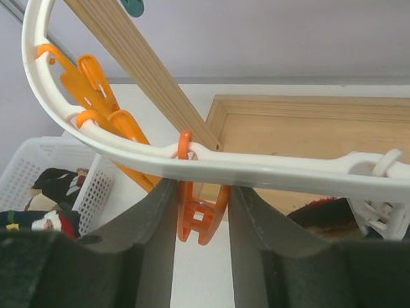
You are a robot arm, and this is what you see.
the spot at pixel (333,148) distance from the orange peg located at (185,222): 47.3cm.
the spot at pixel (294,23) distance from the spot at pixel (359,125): 21.2cm.
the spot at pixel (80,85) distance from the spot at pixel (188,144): 11.1cm.
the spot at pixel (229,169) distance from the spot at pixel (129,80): 84.7cm.
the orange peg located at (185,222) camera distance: 15.3cm.
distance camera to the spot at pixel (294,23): 56.5cm.
